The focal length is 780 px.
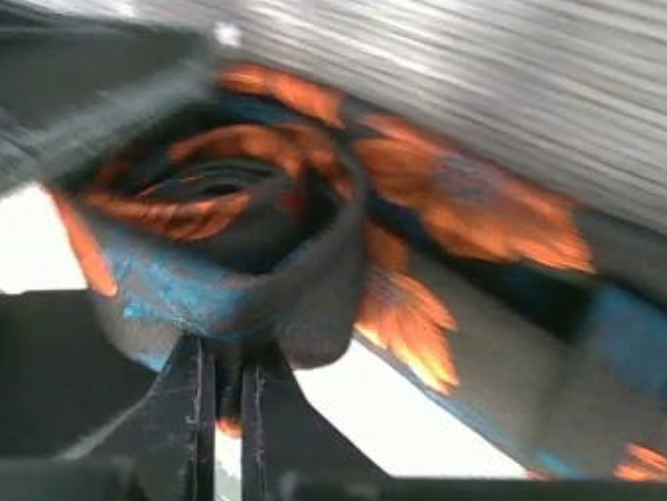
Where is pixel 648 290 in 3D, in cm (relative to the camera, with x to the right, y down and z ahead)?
(4.5, 0.6, 11.7)

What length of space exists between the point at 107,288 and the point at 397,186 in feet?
0.178

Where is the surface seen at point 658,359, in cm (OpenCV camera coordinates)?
(4.6, 1.6, 11.6)

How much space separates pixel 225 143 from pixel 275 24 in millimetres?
23

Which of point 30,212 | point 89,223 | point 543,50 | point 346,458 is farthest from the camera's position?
point 30,212

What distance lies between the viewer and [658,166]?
108 millimetres

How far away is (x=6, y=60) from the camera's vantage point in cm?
12.8

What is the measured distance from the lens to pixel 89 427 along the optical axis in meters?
0.172

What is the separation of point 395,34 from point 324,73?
0.018 metres

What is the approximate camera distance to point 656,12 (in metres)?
0.096

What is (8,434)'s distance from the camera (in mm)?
173

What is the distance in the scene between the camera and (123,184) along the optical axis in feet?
0.460

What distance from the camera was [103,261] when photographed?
131 mm

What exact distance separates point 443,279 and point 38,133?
73mm

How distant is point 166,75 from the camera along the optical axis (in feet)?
0.414

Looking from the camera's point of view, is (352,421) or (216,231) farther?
(352,421)

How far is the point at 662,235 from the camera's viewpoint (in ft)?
0.373

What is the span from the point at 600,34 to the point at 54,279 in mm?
240

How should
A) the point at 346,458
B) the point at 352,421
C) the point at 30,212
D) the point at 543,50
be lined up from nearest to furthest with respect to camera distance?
1. the point at 346,458
2. the point at 543,50
3. the point at 352,421
4. the point at 30,212

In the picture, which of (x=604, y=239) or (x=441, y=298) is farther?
(x=441, y=298)

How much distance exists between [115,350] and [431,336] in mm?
82

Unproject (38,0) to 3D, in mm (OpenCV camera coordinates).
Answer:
(-70, -60, 178)

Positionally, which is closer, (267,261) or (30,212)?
(267,261)
